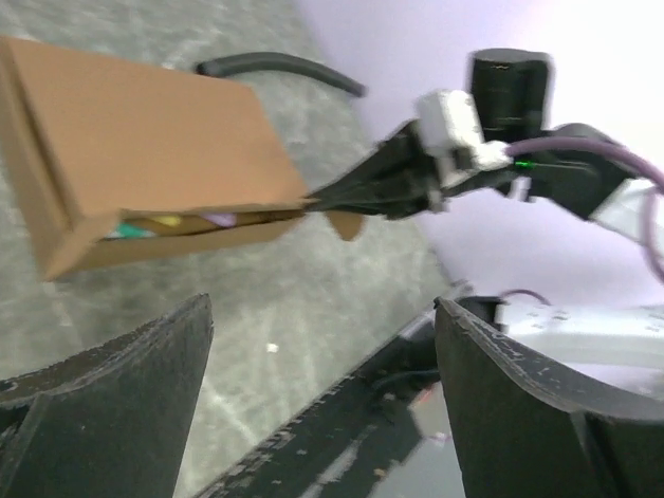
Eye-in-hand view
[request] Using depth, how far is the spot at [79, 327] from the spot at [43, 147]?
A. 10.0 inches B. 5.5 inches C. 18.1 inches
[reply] B
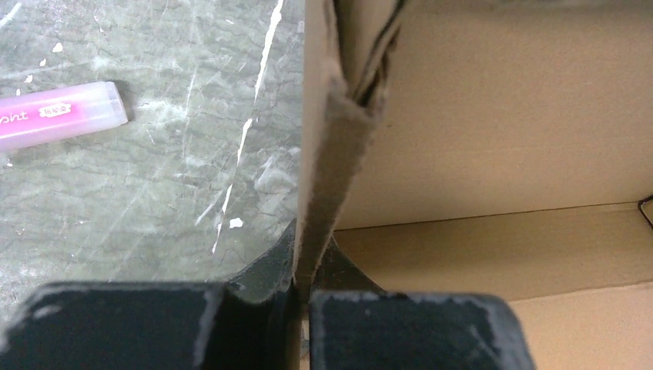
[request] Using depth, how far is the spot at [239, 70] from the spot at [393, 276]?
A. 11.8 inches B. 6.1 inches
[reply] B
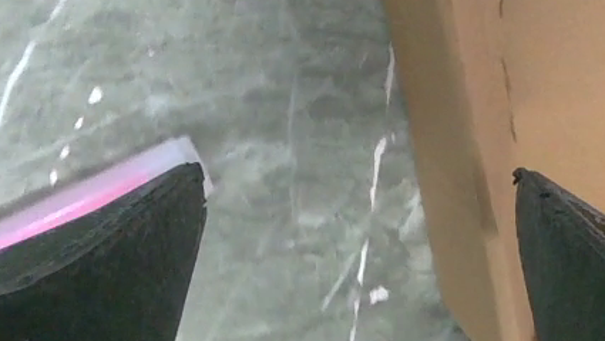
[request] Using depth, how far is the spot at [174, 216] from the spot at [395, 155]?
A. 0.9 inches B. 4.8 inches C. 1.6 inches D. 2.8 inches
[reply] B
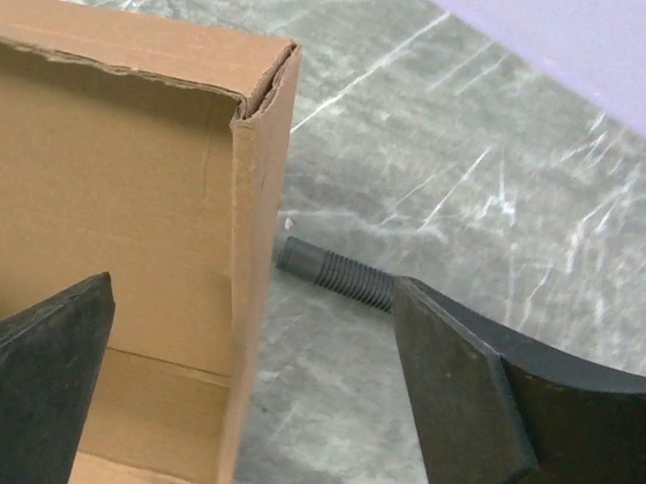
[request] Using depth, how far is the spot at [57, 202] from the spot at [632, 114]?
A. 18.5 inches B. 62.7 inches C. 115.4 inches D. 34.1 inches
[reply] A
